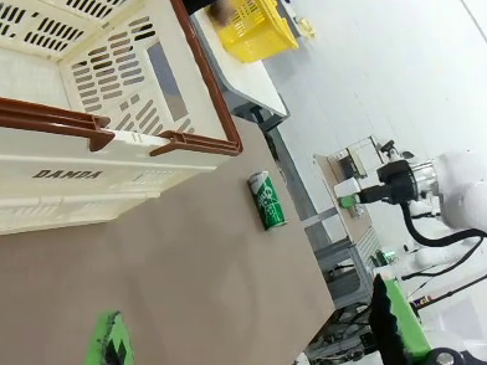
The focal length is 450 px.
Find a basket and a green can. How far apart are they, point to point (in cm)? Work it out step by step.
Basket: pixel (256, 34), depth ≈ 157.4 cm
Green can: pixel (265, 195), depth ≈ 102.7 cm
Difference in the image plane ≈ 58.8 cm
Depth difference = 157.4 - 102.7 = 54.7 cm
Distance = √(difference in the image plane² + depth difference²) = √(58.8² + 54.7²) = 80.3 cm
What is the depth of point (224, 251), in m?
0.81
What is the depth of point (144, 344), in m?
0.52
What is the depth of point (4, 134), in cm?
22.4
